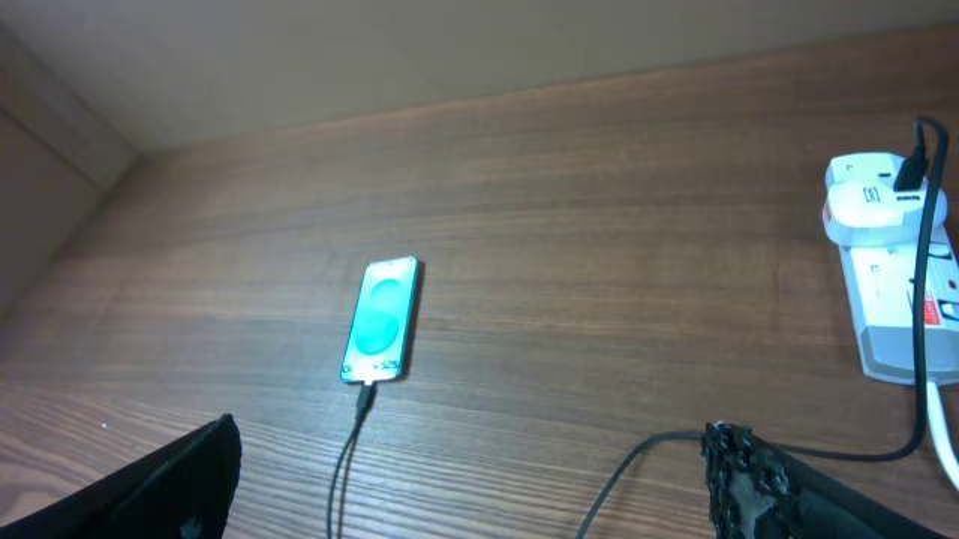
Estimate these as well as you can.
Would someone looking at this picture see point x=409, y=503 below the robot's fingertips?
yes
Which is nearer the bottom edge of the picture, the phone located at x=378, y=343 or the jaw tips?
the jaw tips
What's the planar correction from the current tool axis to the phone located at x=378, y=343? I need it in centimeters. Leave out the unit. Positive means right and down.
(-10.0, 20.4)
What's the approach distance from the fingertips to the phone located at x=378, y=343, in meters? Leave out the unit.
0.346
